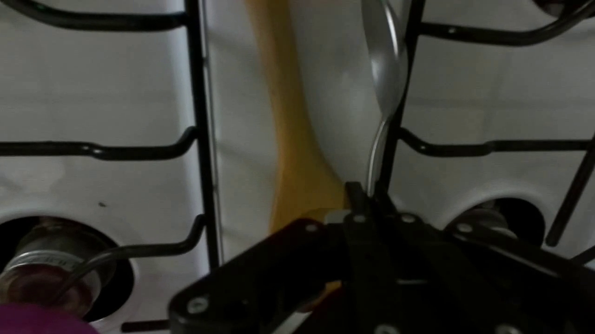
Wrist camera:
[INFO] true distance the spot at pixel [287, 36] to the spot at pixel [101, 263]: 7.5 inches
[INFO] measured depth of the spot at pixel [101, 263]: 8.9 inches
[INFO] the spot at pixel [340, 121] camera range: 7.8 inches
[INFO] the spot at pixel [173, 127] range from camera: 8.0 inches
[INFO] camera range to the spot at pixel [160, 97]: 7.7 inches
